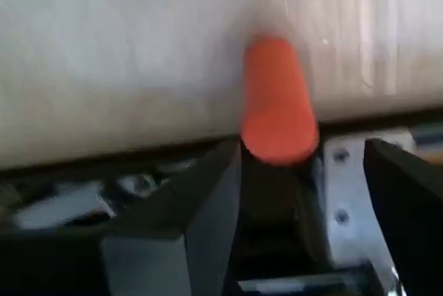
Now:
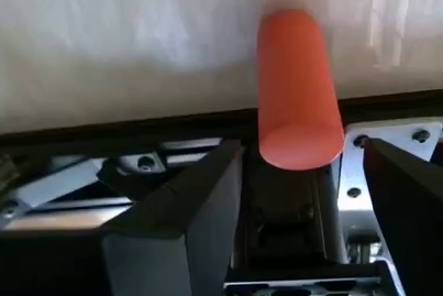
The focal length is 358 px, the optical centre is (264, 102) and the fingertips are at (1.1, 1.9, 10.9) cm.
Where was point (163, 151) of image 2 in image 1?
[158, 174]
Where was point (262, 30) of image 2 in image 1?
[247, 53]
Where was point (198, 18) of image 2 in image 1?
[191, 47]
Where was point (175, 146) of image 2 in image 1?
[169, 169]
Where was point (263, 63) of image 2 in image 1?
[247, 74]
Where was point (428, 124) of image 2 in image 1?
[401, 136]
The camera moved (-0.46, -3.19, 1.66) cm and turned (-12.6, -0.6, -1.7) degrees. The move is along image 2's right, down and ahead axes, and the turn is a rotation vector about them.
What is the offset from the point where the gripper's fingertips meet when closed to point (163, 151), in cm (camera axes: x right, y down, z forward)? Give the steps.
Match in image 1: (158, 174)
Lens distortion: small
Without the rotation = (158, 174) rotated by (12.6, 0.6, 1.7) degrees = (163, 91)
Disparity in y = 91 - 151 = -60 px
Pixels from centre = 91 - 102 = -11 px
Depth = (focal length * move down - pixels from centre * move ahead) / disparity = (358 * (-3.19) - (-11) * 1.66) / (-60) = (-1142.02 - (-18.26)) / (-60) = -1123.76 / (-60) = 18.7 cm
Right of the camera = (x - centre x) * depth / focal length = (163 - 264) * 18.7 / 358 = -5.3 cm
Down from the camera = (y - centre y) * depth / focal length = (151 - 102) * 18.7 / 358 = 2.6 cm
From the fingertips = (right, down, depth) - fingertips = (-5.3, 2.6, 18.7) - (1.1, 1.9, 10.9) = (-6.4, 0.7, 7.8) cm
Between the fingers? no
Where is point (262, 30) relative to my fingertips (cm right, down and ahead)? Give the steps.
Match in image 1: (247, 53)
Lens distortion: small
Without the rotation = (247, 53) rotated by (12.6, 0.6, 1.7) degrees = (253, -32)
Disparity in y = -32 - 30 = -62 px
Pixels from centre = -32 - 102 = -134 px
Depth = (focal length * move down - pixels from centre * move ahead) / disparity = (358 * (-3.19) - (-134) * 1.66) / (-62) = (-1142.02 - (-222.44)) / (-62) = -919.58 / (-62) = 14.8 cm
Right of the camera = (x - centre x) * depth / focal length = (262 - 264) * 14.8 / 358 = -0.1 cm
Down from the camera = (y - centre y) * depth / focal length = (30 - 102) * 14.8 / 358 = -3.0 cm
From the fingertips = (right, down, depth) - fingertips = (-0.1, -3.0, 14.8) - (1.1, 1.9, 10.9) = (-1.2, -4.9, 3.9) cm
Between the fingers? no
